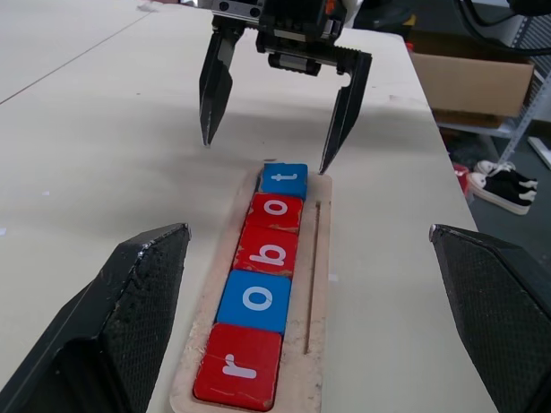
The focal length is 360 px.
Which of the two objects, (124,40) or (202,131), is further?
(124,40)

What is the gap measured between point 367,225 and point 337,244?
0.095 feet

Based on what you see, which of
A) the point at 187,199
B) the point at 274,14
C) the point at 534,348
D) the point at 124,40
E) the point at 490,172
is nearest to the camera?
the point at 534,348

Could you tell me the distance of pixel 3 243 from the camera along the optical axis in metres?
0.192

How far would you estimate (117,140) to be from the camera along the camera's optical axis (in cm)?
27.6

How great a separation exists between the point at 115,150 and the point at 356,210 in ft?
0.600

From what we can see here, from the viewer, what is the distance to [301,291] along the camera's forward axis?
17.9cm

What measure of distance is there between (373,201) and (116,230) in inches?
6.59

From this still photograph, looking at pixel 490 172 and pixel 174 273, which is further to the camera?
pixel 490 172

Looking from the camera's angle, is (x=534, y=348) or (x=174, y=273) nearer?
(x=534, y=348)

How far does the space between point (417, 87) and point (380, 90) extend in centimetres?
5.6

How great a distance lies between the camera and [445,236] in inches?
3.69

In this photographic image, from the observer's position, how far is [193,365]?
0.146m

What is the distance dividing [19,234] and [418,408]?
222 mm

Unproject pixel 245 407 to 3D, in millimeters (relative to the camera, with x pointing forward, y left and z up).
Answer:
(135, 12, -78)

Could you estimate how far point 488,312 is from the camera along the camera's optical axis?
0.242 feet

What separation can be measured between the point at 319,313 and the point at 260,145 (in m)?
0.157

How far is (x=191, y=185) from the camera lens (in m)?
0.242

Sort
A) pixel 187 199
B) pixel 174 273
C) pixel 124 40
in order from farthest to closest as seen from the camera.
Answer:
pixel 124 40 → pixel 187 199 → pixel 174 273

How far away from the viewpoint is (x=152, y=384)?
75 millimetres

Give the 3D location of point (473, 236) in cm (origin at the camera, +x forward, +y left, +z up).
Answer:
(8.4, -4.8, -0.7)

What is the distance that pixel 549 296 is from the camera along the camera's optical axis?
0.061 m

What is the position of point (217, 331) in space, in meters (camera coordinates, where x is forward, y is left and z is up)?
(0.154, 0.025, -0.055)
